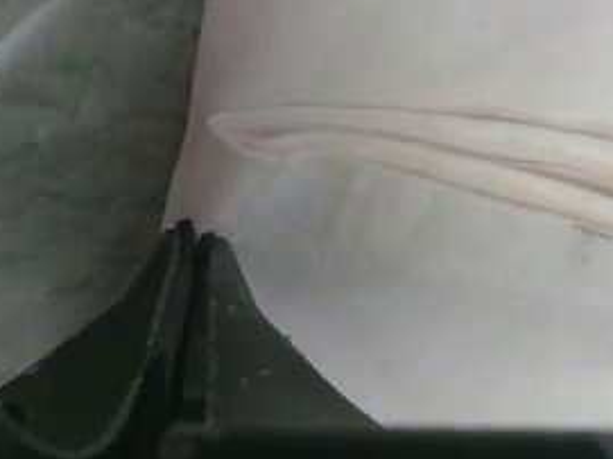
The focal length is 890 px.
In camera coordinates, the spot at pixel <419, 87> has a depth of 165 mm.
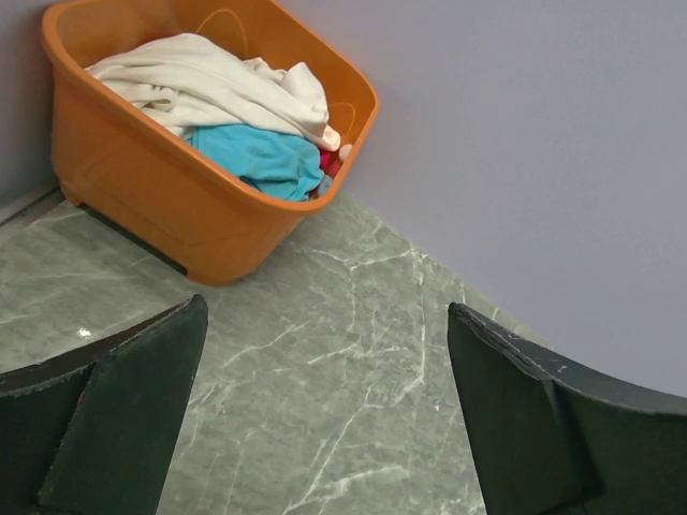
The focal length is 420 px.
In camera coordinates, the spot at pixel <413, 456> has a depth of 490 mm.
